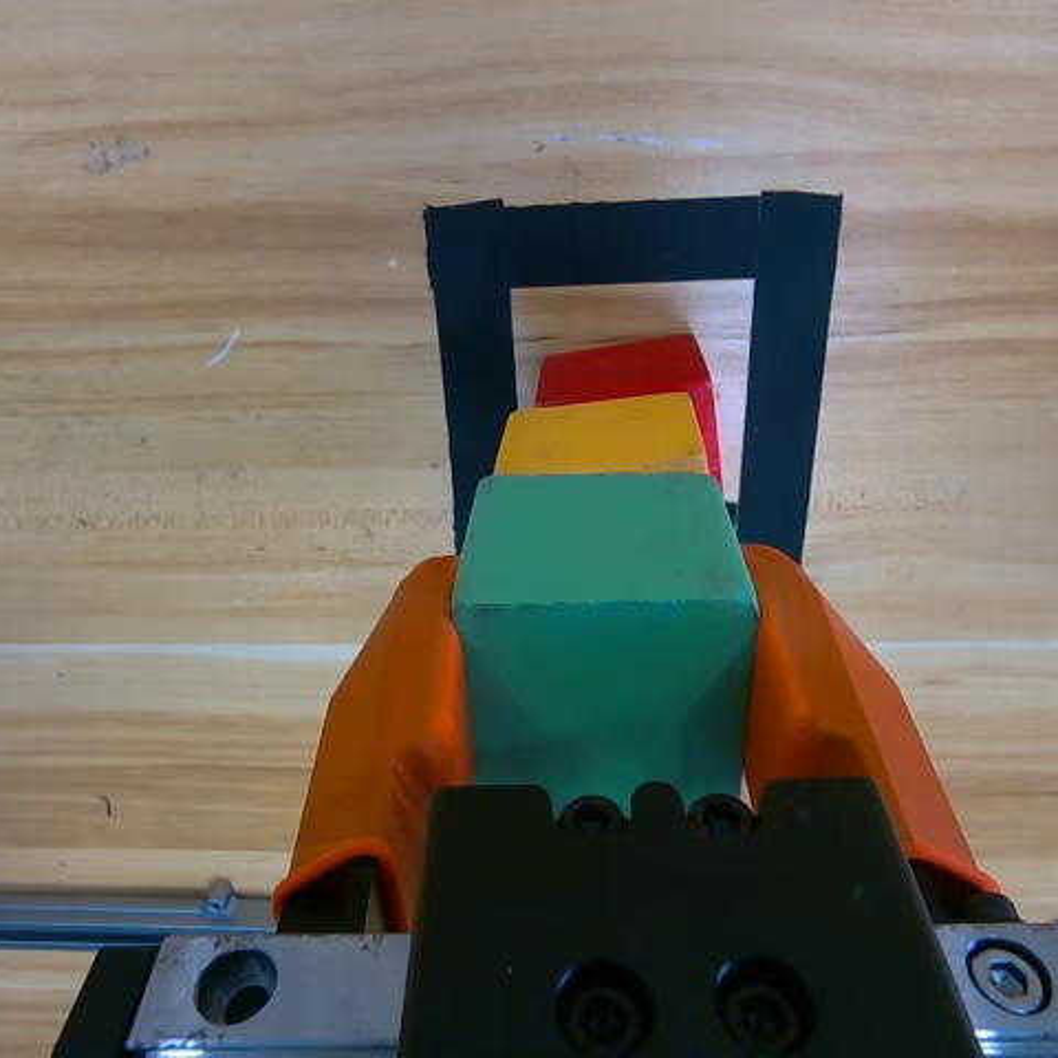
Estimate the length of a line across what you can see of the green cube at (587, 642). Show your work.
Real size ≈ 3.8 cm
Endpoints: (461, 642), (752, 642)
Size in pixels = 752 − 461 = 291 px
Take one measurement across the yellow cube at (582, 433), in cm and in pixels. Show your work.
Real size ≈ 4.0 cm
Endpoints: (503, 435), (701, 432)
Size in pixels = √((701 − 503)² + (435 − 432)²) = 198 px
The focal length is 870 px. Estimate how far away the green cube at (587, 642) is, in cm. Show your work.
Depth = focal length × real size ÷ size in pixels = 870 × 3.8 ÷ 291 = 11.4 cm
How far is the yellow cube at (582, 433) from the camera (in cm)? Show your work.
Depth = focal length × real size ÷ size in pixels = 870 × 4.0 ÷ 198 = 17.6 cm
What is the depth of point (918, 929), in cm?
6.5
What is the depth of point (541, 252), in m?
0.219
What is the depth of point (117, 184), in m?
0.216
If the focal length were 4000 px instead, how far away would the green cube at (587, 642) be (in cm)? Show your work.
Depth = focal length × real size ÷ size in pixels = 4000 × 3.8 ÷ 291 = 52.2 cm
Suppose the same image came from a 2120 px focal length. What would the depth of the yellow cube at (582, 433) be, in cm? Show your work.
Depth = focal length × real size ÷ size in pixels = 2120 × 4.0 ÷ 198 = 42.8 cm
